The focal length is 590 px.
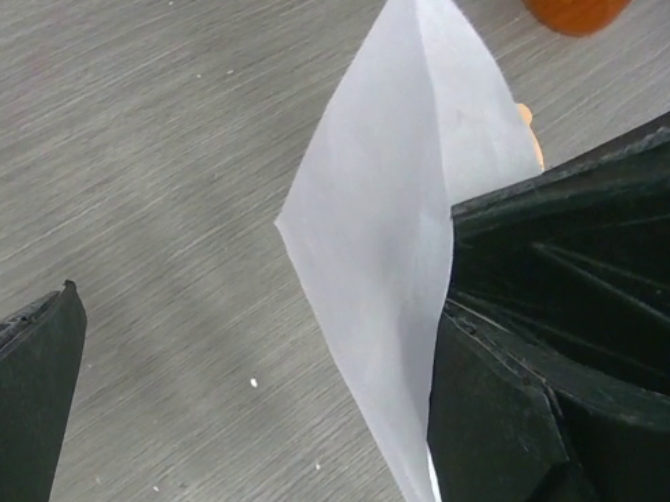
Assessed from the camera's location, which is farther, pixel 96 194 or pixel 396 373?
pixel 96 194

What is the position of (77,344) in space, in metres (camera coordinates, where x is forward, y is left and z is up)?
(0.138, 0.063, -0.023)

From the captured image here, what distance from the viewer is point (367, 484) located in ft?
1.193

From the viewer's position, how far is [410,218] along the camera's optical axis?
14.0cm

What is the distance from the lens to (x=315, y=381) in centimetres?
36.7

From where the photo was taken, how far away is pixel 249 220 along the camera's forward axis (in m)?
0.376

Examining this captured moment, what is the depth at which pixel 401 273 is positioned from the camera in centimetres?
14.5

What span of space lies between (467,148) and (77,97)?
305mm

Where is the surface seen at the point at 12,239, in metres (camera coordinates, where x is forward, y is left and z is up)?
(0.326, 0.190, 0.007)

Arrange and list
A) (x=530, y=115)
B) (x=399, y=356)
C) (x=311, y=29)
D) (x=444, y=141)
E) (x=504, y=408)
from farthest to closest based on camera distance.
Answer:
(x=530, y=115) > (x=311, y=29) > (x=399, y=356) > (x=444, y=141) > (x=504, y=408)

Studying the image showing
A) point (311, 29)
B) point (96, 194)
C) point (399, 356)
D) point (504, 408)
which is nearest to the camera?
point (504, 408)

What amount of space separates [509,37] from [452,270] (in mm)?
386

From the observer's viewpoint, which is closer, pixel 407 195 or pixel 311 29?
pixel 407 195

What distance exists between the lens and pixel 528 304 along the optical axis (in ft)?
0.478

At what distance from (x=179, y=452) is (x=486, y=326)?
263mm

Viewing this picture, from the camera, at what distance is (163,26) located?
38.6 centimetres

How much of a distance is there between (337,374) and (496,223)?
0.828 ft

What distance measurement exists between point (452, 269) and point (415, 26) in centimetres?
5.8

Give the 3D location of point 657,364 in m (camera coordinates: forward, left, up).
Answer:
(0.133, -0.067, -0.024)

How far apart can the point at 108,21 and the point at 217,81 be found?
83 millimetres

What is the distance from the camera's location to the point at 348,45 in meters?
0.429

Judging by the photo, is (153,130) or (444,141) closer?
(444,141)

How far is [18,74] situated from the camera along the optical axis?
347 mm
